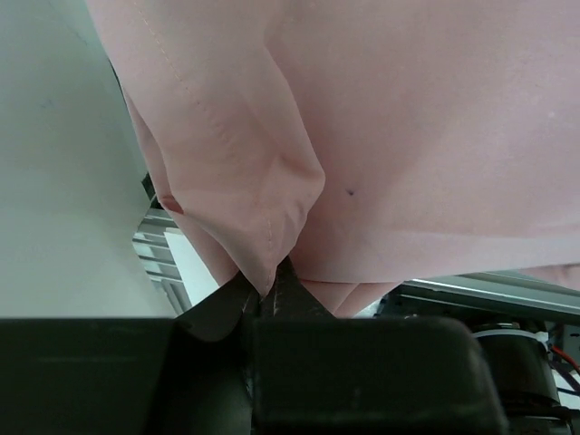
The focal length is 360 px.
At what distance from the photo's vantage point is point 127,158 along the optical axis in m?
0.282

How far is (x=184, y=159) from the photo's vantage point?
13.4 cm

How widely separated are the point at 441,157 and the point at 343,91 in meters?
0.056

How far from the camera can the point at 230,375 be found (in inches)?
2.18

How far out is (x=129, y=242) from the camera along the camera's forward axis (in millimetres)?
306

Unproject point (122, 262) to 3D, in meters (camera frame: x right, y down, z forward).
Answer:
(-0.138, 0.036, 0.301)

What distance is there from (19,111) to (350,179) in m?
0.172

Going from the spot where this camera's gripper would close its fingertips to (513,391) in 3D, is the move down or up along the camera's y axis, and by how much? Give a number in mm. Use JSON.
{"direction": "down", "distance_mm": 106}

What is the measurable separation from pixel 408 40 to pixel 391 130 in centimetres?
3.7

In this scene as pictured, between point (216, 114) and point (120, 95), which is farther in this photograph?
point (120, 95)

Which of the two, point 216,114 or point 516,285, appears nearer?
point 216,114

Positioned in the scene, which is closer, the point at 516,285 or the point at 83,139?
the point at 83,139

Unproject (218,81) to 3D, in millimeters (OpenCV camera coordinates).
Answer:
(-26, -54, 136)

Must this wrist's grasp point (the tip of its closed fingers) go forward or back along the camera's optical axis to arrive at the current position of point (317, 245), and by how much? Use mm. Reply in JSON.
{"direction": "forward", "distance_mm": 31}

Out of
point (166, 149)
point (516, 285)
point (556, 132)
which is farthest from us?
point (516, 285)

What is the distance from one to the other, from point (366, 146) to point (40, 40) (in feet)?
0.591

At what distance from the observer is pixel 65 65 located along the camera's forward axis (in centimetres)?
20.5

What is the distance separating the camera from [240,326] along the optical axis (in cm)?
7.4

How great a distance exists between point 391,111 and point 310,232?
68 mm

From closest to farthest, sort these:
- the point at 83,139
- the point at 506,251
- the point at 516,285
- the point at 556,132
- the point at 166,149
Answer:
the point at 166,149 → the point at 556,132 → the point at 506,251 → the point at 83,139 → the point at 516,285

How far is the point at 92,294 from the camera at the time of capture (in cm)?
26.5

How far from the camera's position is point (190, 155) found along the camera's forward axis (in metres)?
0.134

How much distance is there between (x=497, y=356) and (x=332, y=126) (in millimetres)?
228

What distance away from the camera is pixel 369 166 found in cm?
17.1

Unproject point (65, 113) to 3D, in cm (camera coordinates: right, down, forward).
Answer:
(-13.2, -6.4, 21.1)

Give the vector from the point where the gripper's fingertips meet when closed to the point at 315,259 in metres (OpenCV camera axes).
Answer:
(0.021, 0.003, 0.032)

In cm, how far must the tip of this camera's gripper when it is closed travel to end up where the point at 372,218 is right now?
6.0
